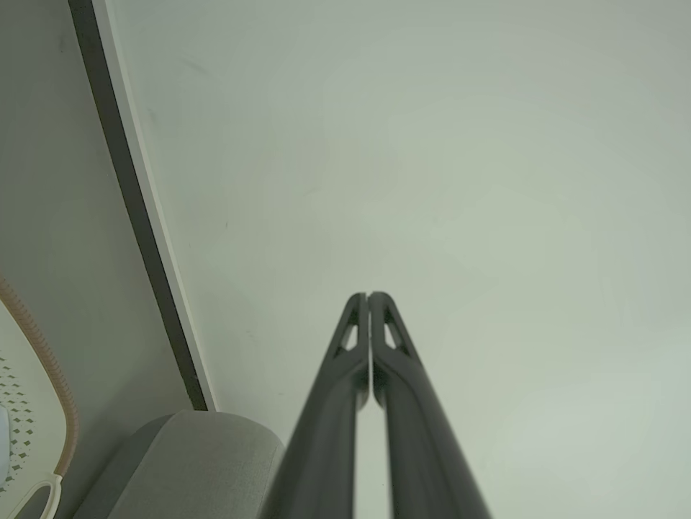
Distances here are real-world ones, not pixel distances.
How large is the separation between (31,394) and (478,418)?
0.936 m

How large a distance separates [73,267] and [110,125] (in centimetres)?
26.2

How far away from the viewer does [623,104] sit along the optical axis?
0.562 metres

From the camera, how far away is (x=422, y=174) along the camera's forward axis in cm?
64.6

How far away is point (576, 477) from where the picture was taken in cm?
100.8

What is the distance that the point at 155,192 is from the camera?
0.702 meters

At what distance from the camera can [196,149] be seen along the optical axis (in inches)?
25.91

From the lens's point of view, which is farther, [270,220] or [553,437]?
[553,437]

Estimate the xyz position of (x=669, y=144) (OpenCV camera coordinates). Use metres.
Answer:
(0.568, -0.204, 0.578)

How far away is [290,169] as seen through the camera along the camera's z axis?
25.98 inches

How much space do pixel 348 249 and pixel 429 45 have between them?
1.252ft

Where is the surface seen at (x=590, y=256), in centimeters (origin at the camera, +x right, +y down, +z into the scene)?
(50.0, -0.7, 68.5)

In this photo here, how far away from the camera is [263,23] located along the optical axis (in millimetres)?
560

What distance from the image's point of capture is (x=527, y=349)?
80.0 cm

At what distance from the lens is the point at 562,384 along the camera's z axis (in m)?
0.842

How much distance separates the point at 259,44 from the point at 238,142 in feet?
0.530

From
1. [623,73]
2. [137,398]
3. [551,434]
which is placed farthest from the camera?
[551,434]

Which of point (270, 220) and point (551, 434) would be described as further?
point (551, 434)

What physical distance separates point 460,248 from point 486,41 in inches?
14.05

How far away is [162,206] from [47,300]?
258 millimetres

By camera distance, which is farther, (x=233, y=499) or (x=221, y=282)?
(x=221, y=282)

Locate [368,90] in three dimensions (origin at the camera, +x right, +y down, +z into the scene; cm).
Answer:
(4.0, -28.1, 59.1)

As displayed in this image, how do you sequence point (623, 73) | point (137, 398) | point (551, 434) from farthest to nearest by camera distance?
1. point (551, 434)
2. point (137, 398)
3. point (623, 73)
